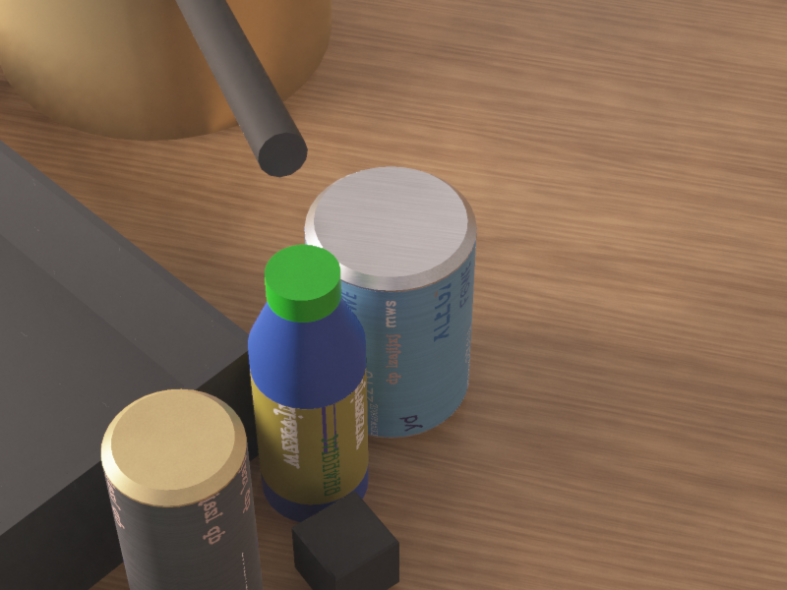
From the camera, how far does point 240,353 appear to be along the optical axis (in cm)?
71.4

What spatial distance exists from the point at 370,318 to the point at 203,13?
0.183 m

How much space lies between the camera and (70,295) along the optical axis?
32.77 inches

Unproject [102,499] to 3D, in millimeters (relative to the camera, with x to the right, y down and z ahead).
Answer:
(-120, 84, 693)

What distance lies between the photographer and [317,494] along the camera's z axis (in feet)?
2.390

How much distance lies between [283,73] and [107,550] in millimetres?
312

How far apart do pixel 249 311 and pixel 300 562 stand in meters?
0.157

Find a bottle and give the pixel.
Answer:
(308,385)

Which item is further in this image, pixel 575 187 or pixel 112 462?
pixel 575 187

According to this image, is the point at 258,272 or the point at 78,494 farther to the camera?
the point at 258,272

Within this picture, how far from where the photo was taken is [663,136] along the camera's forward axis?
914mm

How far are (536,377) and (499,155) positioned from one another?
15.4 cm

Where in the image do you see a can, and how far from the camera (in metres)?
(404, 289), 0.696 metres

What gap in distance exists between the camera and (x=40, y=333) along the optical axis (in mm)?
816

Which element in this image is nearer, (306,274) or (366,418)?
(306,274)

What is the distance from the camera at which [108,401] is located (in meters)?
0.788

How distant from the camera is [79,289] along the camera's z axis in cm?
82.4

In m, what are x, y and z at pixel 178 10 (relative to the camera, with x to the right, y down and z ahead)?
(-0.108, -0.144, 0.846)

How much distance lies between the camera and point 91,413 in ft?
2.570
